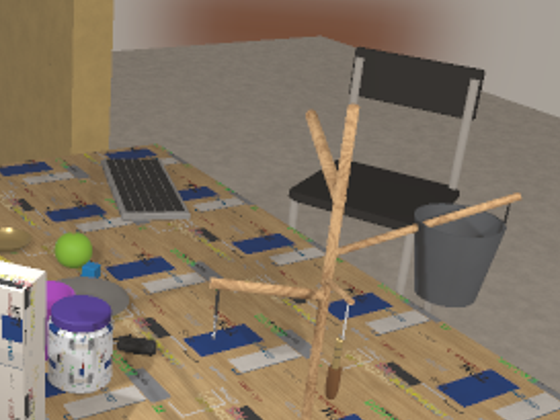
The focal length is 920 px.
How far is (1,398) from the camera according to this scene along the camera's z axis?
1.012 m

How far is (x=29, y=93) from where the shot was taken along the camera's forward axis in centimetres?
268.1

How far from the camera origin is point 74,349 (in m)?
1.124

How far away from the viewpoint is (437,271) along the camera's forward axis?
85.6 centimetres

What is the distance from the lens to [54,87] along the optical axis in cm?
252.8

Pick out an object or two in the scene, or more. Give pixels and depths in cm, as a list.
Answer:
- keyboard (144, 191): 178.5 cm
- cup (450, 257): 84.4 cm

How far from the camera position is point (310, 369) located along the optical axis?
907mm
